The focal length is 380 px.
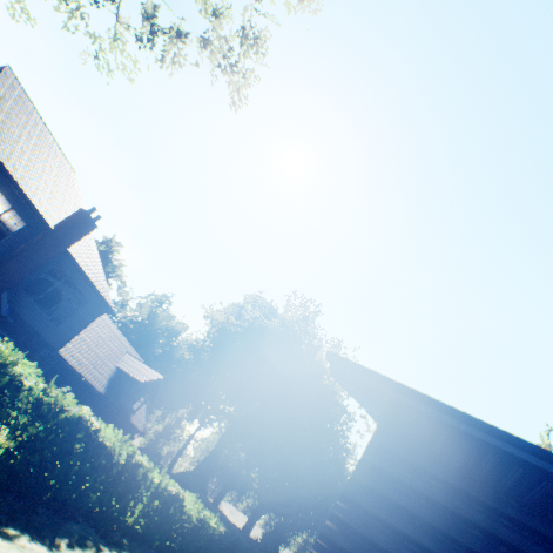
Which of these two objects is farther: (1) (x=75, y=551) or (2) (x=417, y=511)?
(1) (x=75, y=551)

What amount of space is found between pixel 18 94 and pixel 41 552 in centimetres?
2012

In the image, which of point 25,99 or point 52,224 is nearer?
point 52,224

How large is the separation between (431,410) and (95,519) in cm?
1332

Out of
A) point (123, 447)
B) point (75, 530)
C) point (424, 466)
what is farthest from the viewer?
point (123, 447)

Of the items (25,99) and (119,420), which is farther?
(119,420)

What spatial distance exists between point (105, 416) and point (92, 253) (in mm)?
10487

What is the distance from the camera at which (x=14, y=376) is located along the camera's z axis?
8914mm

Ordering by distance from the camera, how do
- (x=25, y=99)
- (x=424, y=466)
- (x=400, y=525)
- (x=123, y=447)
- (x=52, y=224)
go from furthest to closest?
(x=25, y=99)
(x=52, y=224)
(x=123, y=447)
(x=424, y=466)
(x=400, y=525)

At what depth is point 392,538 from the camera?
3.72 metres

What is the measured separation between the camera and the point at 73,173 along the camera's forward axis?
76.2 feet

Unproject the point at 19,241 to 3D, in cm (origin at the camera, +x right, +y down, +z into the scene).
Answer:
(-1124, -143, 1739)

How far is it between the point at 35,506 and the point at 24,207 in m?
12.6

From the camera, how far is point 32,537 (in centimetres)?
819

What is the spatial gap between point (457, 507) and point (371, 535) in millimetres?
985

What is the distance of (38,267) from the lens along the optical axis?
1772 cm

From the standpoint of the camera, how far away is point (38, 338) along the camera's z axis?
1923 centimetres

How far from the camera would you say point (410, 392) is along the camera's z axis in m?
3.52

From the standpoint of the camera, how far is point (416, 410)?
11.5 feet

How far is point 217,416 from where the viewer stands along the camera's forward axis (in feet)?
195

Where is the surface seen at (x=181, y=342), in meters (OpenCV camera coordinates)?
(-18.69, 13.54, 75.27)

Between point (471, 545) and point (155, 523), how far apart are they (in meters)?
15.0

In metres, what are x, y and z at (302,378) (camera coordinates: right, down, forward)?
(3.77, 14.57, 51.54)
